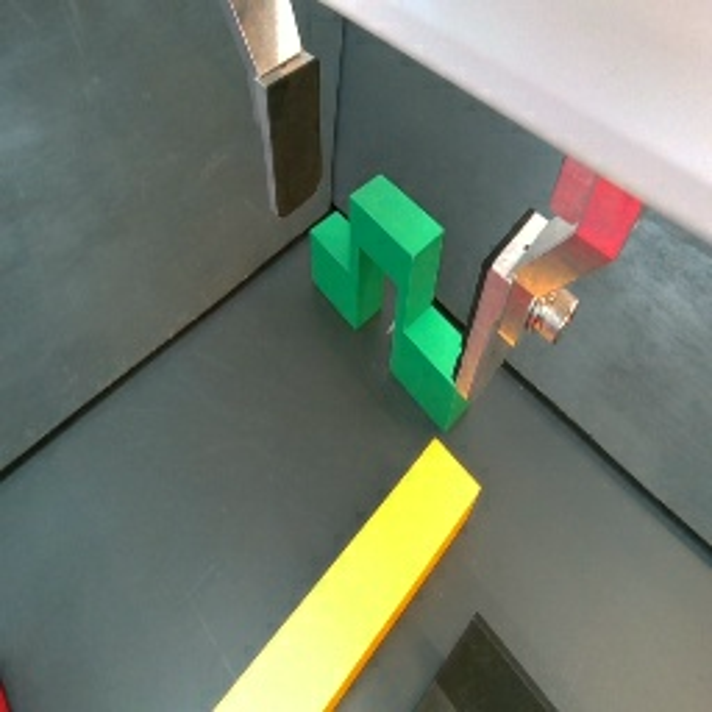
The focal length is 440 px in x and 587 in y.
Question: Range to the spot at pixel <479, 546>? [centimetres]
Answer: 29 cm

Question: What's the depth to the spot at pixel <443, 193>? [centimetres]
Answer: 38 cm

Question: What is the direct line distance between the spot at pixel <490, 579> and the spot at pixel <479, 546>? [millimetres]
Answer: 17 mm

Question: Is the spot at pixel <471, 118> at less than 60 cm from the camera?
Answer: yes

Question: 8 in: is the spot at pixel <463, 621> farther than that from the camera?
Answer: yes

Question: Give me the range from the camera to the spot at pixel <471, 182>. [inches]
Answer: 14 in

